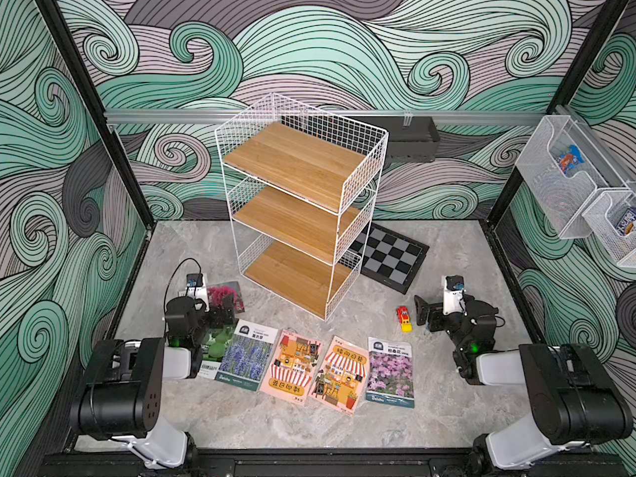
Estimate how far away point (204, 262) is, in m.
1.125
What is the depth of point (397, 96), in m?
0.950
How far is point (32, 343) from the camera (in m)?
0.747
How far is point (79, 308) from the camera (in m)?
0.903
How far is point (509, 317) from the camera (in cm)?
100.4
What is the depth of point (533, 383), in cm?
50.1
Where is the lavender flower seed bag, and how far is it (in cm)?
(245, 357), 92.5 cm
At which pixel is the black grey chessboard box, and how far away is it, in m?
(393, 260), 1.094 m
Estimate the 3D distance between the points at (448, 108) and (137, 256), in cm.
105.4
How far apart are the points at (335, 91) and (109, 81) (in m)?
0.577
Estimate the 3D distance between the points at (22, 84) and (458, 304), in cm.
102.6
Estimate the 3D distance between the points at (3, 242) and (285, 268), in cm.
66.5
